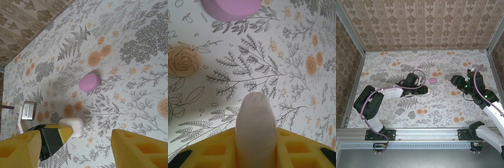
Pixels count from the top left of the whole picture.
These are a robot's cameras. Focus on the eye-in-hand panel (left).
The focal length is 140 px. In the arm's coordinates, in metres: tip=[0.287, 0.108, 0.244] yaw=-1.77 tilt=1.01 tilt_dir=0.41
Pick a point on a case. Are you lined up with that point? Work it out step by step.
Case: at (73, 127)
Spot straight below the gripper: (158, 130)
Gap right in the image ≈ -0.160 m
Gap up in the image ≈ 0.010 m
Image right, in the arm's axes = (cos(yaw), sin(yaw)) = (cos(-1.77), sin(-1.77)) = (-0.198, -0.980)
Image up, in the arm's axes = (-sin(yaw), cos(yaw)) = (0.980, -0.198)
Move = gap right × image right + gap up × image up = -0.160 × (-0.198, -0.980) + 0.010 × (0.980, -0.198) = (0.041, 0.155) m
Goal = tip + move = (0.287, 0.108) + (0.041, 0.155) = (0.328, 0.263) m
Length of the move = √(0.041² + 0.155²) = 0.160 m
Lined up (within 0.02 m)? 0.160 ≥ 0.02, so no
